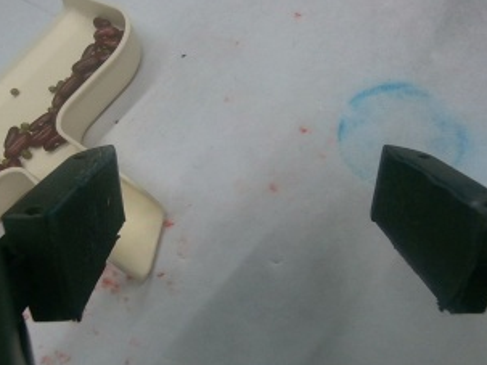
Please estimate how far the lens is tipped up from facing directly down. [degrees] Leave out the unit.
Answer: 30
